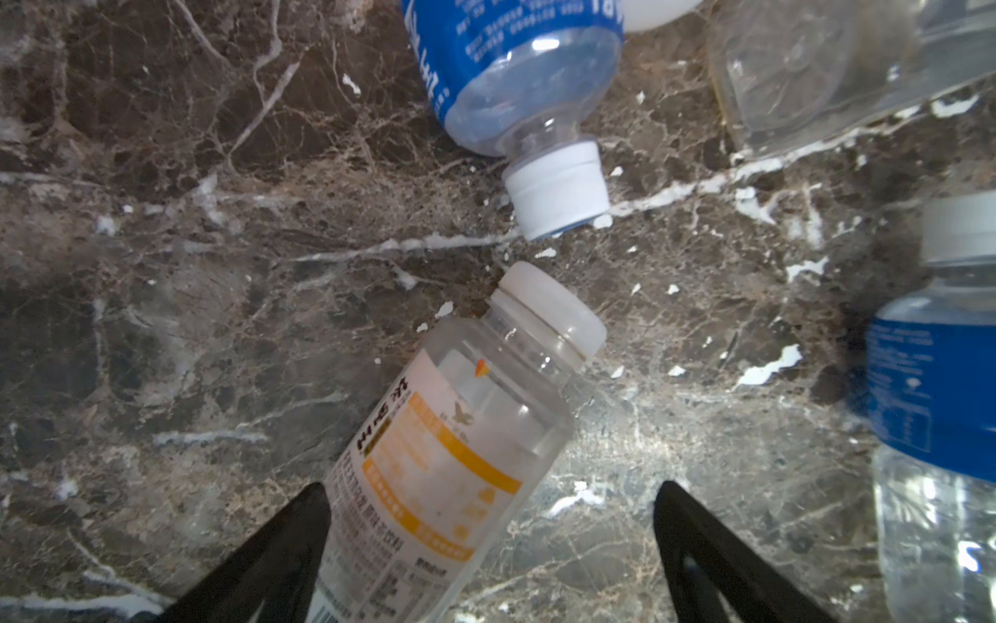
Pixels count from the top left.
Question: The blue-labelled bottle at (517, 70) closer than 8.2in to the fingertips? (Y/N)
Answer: Y

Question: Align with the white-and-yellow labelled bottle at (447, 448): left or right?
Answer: left

